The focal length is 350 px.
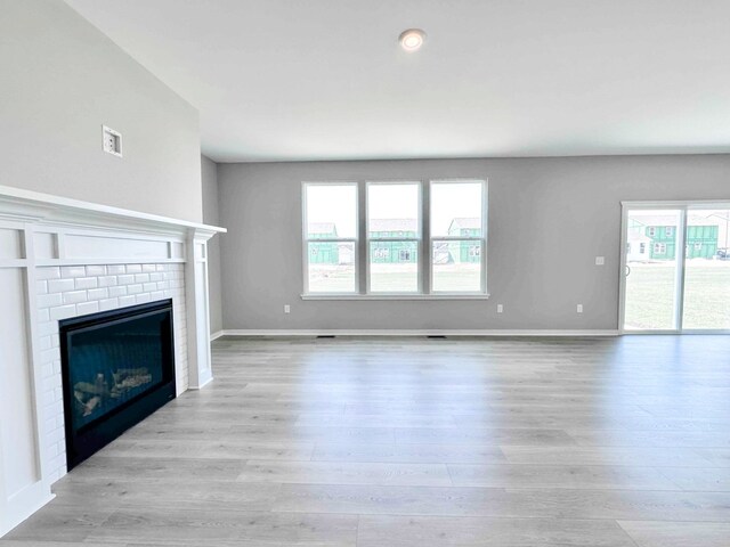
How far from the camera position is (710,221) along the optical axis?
500 cm

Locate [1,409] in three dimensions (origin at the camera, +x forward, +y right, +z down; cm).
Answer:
(148, -155, 58)

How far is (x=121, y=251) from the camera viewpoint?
2.32 meters

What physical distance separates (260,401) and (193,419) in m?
0.50

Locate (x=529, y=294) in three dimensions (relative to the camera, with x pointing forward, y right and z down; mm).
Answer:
(5117, 2424, 310)

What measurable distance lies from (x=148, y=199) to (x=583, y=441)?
11.3 ft

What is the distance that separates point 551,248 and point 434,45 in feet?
12.3

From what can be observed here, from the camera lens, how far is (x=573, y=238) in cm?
505

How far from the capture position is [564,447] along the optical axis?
6.91 feet

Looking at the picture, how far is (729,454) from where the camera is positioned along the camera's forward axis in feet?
6.67

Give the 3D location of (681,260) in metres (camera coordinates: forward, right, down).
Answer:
(5.02, 4.57, -0.19)

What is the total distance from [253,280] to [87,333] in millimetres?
3199

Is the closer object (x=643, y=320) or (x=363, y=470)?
(x=363, y=470)

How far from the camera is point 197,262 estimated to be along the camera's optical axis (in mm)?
3207

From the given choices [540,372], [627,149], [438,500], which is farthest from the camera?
[627,149]

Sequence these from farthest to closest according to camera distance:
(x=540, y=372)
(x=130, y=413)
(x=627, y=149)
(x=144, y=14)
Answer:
1. (x=627, y=149)
2. (x=540, y=372)
3. (x=130, y=413)
4. (x=144, y=14)

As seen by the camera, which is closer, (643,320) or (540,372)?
(540,372)

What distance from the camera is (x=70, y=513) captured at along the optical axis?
1584 millimetres

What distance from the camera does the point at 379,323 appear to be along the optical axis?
523 cm

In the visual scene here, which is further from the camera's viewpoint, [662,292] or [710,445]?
[662,292]

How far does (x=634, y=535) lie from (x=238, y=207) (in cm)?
524

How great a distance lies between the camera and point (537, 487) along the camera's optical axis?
1.74 meters

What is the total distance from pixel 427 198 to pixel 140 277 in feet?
12.4
